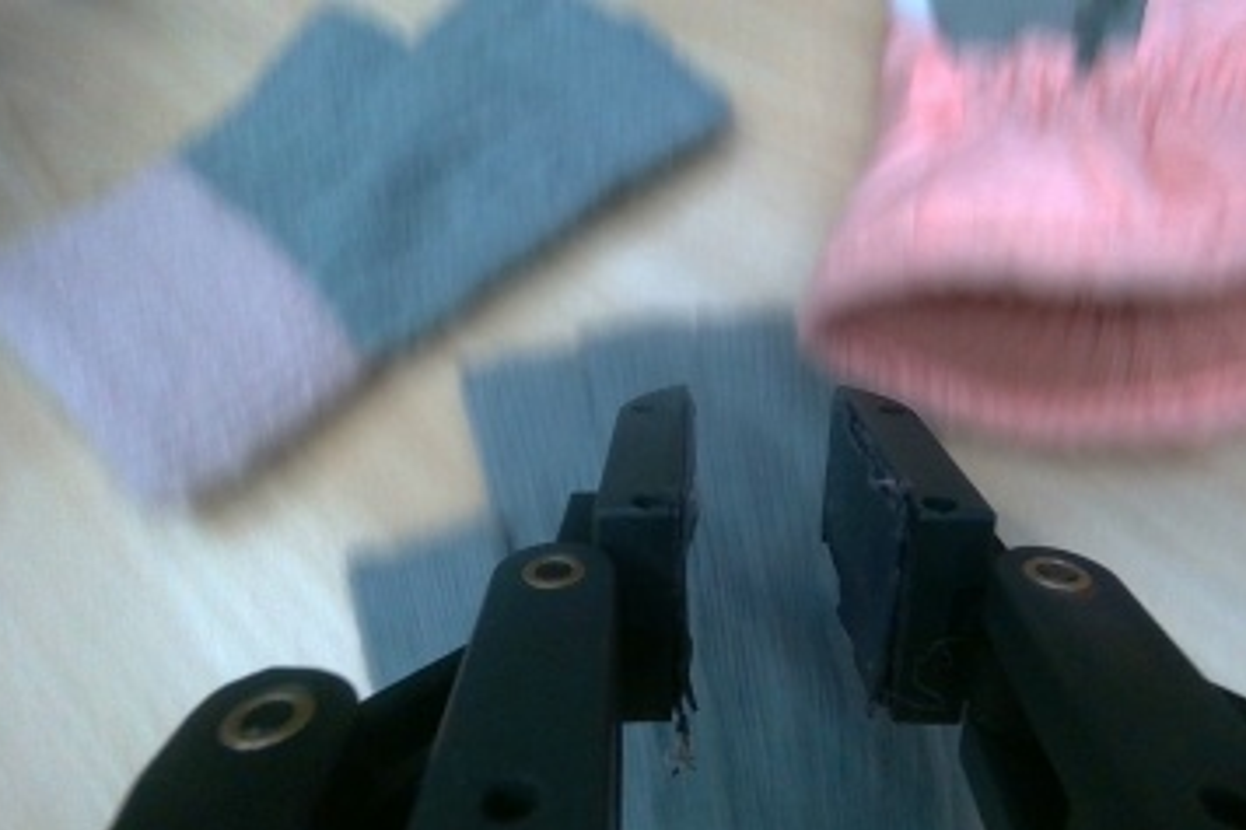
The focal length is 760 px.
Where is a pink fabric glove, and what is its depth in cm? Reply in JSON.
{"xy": [1125, 260], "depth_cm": 10.6}
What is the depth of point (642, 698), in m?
0.075
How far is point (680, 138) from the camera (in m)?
0.181
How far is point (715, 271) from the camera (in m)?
0.172
